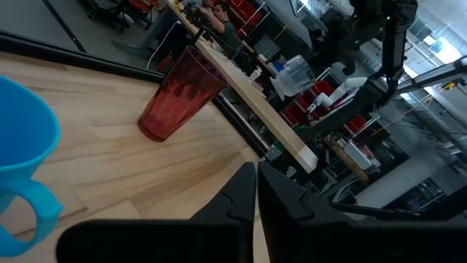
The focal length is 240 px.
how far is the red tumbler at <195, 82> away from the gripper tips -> 0.285 metres
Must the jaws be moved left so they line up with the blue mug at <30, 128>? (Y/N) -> Y
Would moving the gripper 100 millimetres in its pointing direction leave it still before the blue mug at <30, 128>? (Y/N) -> N
